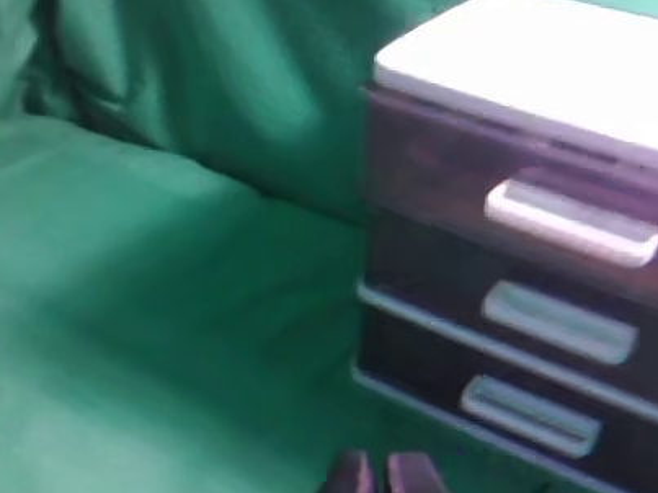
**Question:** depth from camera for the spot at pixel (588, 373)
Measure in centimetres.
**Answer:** Roughly 55.1 centimetres.

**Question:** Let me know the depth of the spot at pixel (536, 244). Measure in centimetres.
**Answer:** It's 51.8 centimetres away.

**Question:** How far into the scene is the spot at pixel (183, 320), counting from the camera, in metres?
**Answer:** The depth is 0.756 metres.

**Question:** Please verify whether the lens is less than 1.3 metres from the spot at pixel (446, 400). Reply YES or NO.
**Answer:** YES

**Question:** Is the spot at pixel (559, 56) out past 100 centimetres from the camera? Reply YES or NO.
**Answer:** NO

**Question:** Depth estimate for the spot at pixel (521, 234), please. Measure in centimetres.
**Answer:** I'd say 52.0 centimetres.

